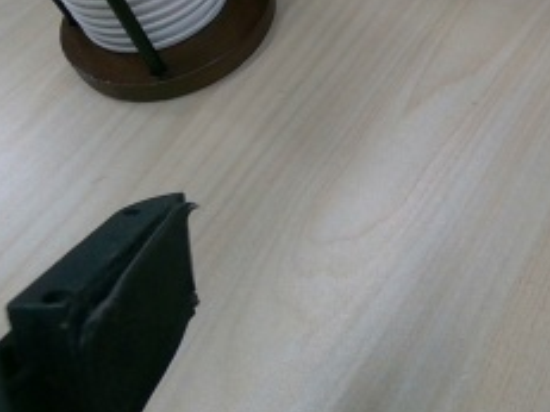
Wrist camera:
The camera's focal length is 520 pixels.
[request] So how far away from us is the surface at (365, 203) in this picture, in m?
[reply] 0.196 m.
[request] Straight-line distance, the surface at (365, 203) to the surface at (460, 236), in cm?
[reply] My estimate is 3.8 cm.
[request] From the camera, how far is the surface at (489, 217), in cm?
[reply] Roughly 18.1 cm from the viewpoint.
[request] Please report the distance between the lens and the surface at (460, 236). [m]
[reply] The depth is 0.180 m.
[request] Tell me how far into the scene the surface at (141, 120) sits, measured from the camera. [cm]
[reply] Roughly 24.4 cm.
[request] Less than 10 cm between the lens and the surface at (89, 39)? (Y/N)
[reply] N.
